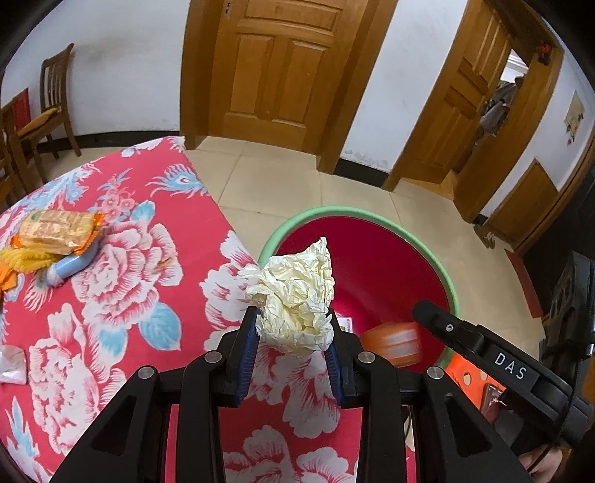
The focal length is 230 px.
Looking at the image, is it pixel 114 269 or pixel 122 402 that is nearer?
pixel 122 402

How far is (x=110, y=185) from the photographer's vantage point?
21.3 cm

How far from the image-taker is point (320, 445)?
11.5cm

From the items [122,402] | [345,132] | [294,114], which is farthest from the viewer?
[294,114]

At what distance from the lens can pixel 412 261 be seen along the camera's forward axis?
0.985 feet

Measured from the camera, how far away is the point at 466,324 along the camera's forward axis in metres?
0.11

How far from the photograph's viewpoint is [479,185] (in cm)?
140.6

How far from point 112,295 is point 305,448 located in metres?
0.18

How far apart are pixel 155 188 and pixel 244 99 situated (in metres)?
1.31

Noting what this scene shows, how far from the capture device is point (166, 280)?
16.3 centimetres

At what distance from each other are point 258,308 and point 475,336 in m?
0.12

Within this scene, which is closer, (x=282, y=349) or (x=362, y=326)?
(x=282, y=349)

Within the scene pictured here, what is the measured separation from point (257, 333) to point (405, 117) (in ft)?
4.50

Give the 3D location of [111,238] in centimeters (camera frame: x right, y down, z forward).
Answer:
(-17.6, -1.6, 17.2)

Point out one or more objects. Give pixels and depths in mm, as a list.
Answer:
- bench (112,297): 141 mm
- red trash bin (372,268): 358 mm
- crumpled cream paper wad (298,297): 109 mm

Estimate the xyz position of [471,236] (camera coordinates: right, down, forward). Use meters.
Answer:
(1.439, -0.141, 1.434)

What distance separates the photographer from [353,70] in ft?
2.82

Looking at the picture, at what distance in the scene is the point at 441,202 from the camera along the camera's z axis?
1.59 m
